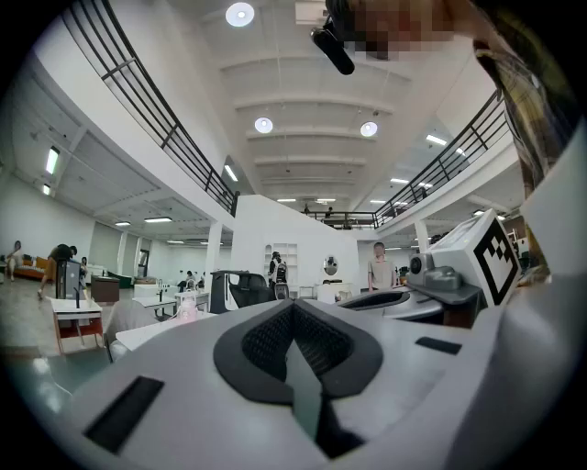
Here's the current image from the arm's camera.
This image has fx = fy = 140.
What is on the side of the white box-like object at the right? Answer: A black-and-white square marker
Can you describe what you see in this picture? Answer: A fisheye view from a gripper shows its pale body and dark textured fingers in front of a large white hall with desks, chairs, a few people and railed upper balconies.
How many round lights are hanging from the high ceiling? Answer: There are three round ceiling lights.
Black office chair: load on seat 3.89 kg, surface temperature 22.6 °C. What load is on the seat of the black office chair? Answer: The load on the black office chair's seat is 3.89 kg.
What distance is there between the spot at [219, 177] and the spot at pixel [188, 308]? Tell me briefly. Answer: I'd say 3.99 m.
